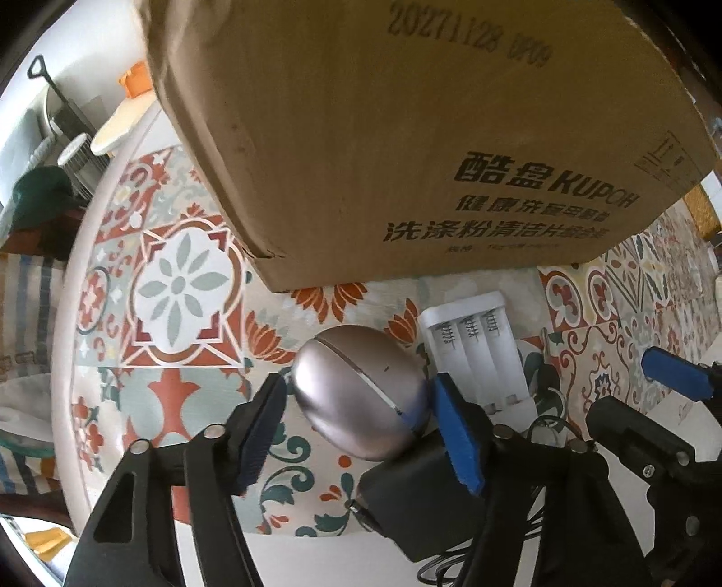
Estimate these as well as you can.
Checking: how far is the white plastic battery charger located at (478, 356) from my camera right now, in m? Approx. 0.129 meters.
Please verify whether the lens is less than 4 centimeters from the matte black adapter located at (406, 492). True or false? False.
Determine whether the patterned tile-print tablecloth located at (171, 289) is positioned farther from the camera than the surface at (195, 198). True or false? False.
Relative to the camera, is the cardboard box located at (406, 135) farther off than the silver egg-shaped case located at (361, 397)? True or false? False.
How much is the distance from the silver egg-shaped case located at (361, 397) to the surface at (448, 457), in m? Approx. 0.041 meters.
